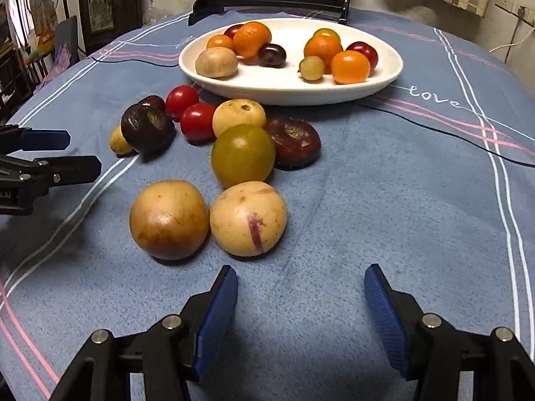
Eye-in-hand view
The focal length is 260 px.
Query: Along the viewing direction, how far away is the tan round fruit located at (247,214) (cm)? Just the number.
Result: 12.1
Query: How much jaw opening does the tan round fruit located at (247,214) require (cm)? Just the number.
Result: 3.9
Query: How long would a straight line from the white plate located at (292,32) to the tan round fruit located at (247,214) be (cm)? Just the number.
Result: 34.4
